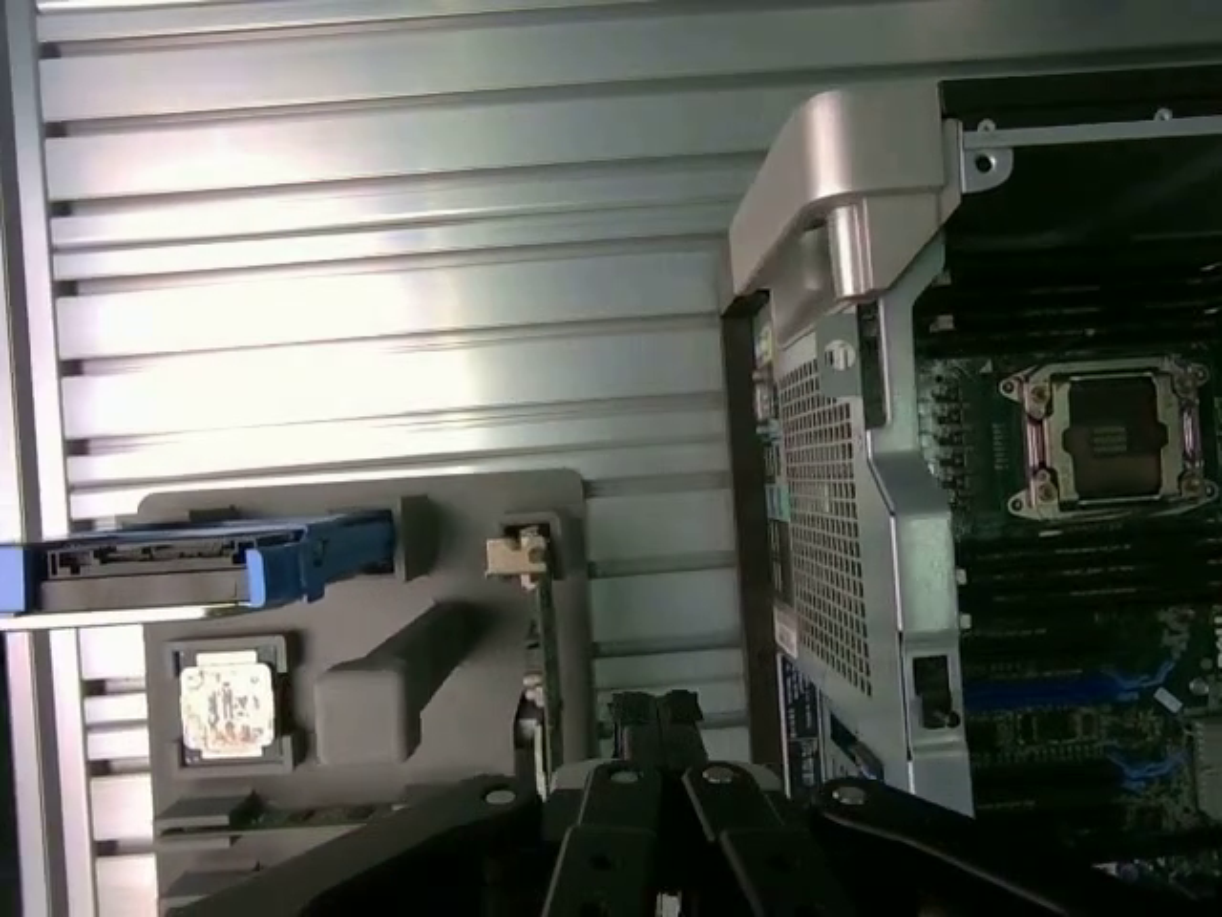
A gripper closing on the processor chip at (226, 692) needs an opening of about 44 mm.
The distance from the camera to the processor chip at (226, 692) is 346 mm.
